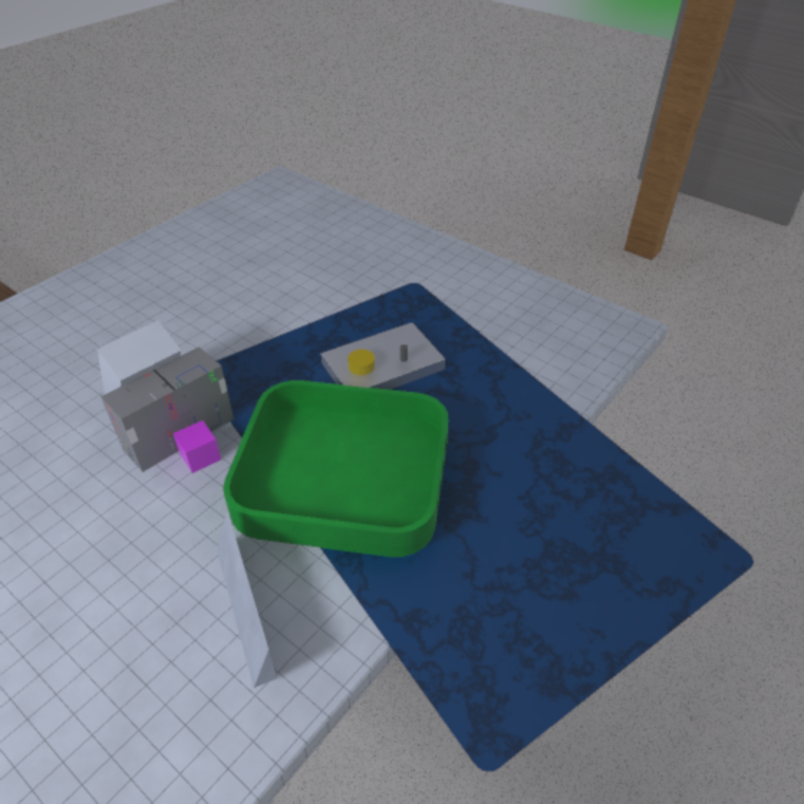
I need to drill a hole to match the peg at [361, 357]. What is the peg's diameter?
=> 3 centimetres
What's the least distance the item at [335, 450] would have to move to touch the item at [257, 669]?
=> 1 centimetre
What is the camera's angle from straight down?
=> 46°
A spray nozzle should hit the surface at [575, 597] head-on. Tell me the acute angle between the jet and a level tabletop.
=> 90°
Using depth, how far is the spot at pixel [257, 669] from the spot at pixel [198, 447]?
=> 26 centimetres
